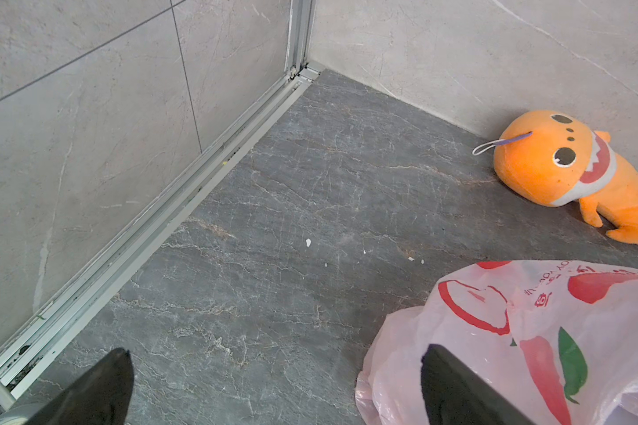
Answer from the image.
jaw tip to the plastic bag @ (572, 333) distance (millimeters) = 200
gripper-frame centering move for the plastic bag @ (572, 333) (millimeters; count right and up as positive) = (180, -59)
